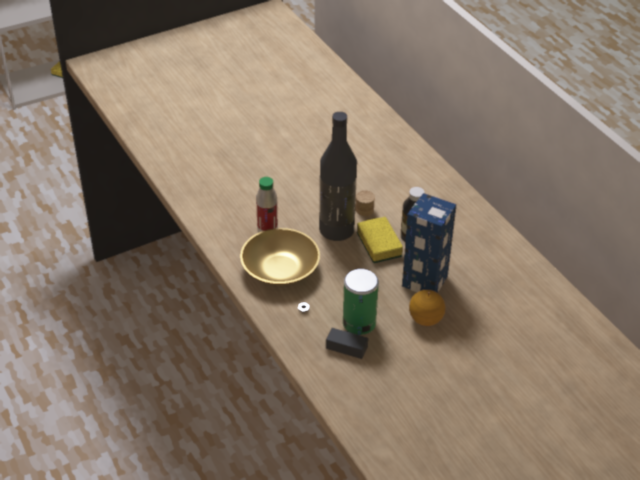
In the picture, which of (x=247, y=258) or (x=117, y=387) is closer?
(x=247, y=258)

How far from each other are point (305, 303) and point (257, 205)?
0.25 m

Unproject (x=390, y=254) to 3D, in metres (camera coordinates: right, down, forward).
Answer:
(0.146, 0.030, 2.375)

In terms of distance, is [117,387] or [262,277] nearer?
[262,277]

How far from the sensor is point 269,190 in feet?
7.74

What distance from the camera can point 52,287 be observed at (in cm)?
330.8

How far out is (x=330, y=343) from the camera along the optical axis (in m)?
2.19

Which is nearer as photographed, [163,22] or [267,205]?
[267,205]

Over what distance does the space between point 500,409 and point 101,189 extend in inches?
60.39

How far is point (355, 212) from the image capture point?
2.49m

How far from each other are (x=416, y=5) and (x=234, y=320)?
103.2cm

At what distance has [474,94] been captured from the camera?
104.51 inches

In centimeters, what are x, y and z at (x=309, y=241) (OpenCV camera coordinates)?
(-2.2, 0.3, 237.6)

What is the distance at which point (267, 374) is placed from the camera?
3.08m

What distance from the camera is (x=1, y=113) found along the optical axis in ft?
12.82

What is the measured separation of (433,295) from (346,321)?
17.6cm

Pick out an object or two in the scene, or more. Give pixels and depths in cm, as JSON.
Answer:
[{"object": "cylinder", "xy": [365, 203], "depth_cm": 246.0}, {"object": "box", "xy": [428, 243], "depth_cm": 221.6}]

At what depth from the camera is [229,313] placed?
127.56 inches
